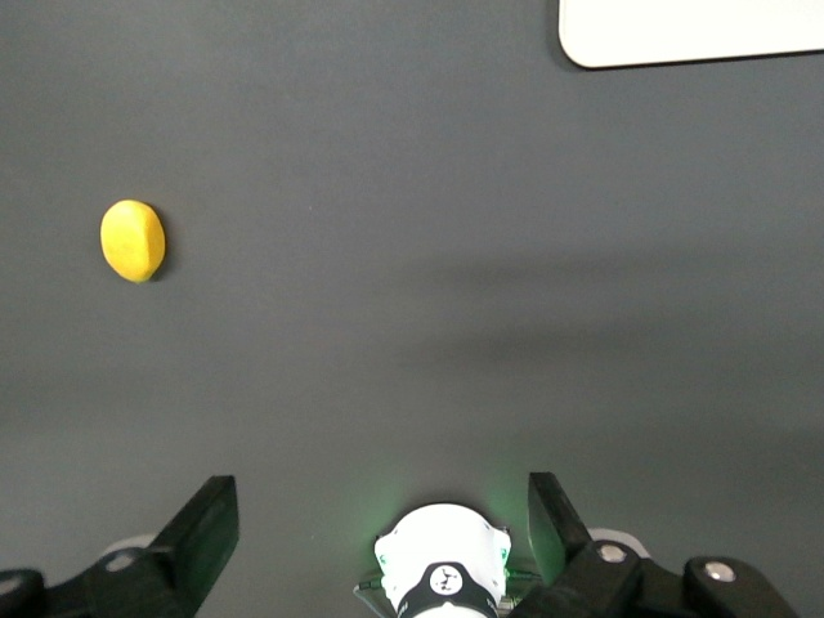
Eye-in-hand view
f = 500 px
Width of the yellow lemon please.
(A) 10.3 cm (B) 6.6 cm
Answer: B
depth from camera for the yellow lemon
(A) 87.0 cm (B) 52.5 cm (C) 31.7 cm
Answer: B
